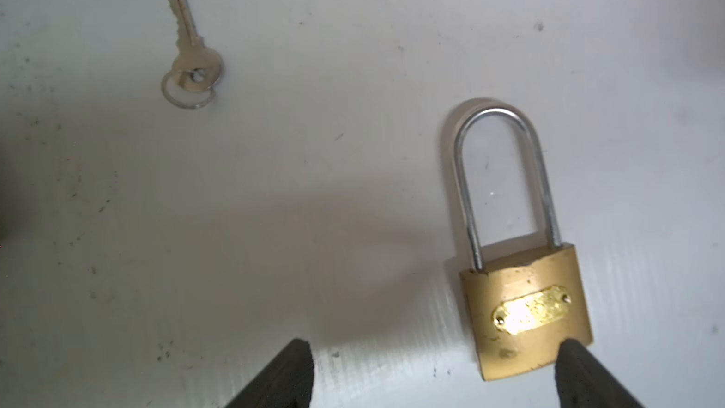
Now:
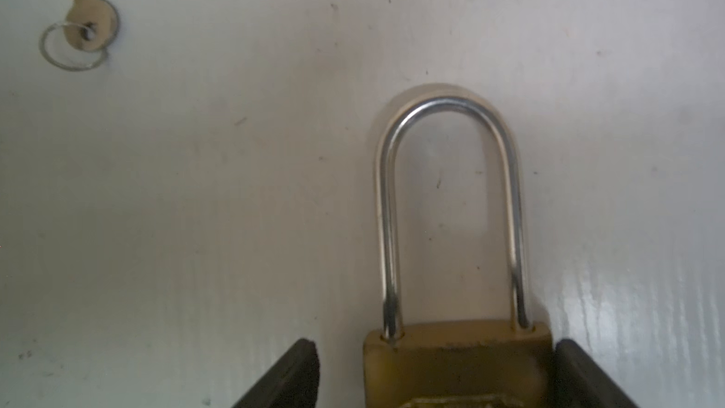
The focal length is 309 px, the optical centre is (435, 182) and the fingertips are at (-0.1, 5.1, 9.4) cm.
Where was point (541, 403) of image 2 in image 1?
[576, 287]
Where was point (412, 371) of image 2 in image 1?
[499, 285]
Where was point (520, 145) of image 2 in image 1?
[538, 134]
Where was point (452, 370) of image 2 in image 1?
[523, 279]
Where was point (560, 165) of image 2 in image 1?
[562, 144]
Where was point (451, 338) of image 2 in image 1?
[515, 262]
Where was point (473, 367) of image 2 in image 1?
[535, 274]
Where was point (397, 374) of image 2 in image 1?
[490, 289]
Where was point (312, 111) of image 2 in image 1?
[394, 125]
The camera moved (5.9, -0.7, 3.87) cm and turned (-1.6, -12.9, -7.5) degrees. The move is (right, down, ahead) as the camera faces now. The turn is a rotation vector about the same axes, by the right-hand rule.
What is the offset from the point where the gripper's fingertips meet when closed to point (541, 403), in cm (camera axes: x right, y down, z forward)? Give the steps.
In image 1: (576, 287)
Lens distortion: small
With the camera's turn undone = (576, 287) rotated by (1.6, 12.9, 7.5) degrees = (652, 316)
Shift in x = 652 - 541 = 111 px
Pixels from centre = 652 - 435 = 217 px
Depth = (focal length · move right - pixels from centre · move ahead) / shift = (309 · 5.9 - 217 · 3.87) / 111 = (1823.1 - 839.79) / 111 = 983.31 / 111 = 8.9 cm
Right of the camera ≈ 3.0 cm
Down from the camera ≈ 5.9 cm
From the fingertips = (right, down, depth) - fingertips = (3.0, 5.9, 8.9) - (-0.1, 5.1, 9.4) = (3.1, 0.8, -0.5) cm
Between the fingers? maybe
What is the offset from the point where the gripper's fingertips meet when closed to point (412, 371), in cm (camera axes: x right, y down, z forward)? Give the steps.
In image 1: (499, 285)
Lens distortion: small
With the camera's turn undone = (499, 285) rotated by (1.6, 12.9, 7.5) degrees = (560, 295)
Shift in x = 560 - 412 = 148 px
Pixels from centre = 560 - 435 = 125 px
Depth = (focal length · move right - pixels from centre · move ahead) / shift = (309 · 5.9 - 125 · 3.87) / 148 = (1823.1 - 483.75) / 148 = 1339.35 / 148 = 9.0 cm
Right of the camera ≈ -0.7 cm
Down from the camera ≈ 5.2 cm
From the fingertips = (right, down, depth) - fingertips = (-0.7, 5.2, 9.0) - (-0.1, 5.1, 9.4) = (-0.6, 0.1, -0.4) cm
Between the fingers? yes
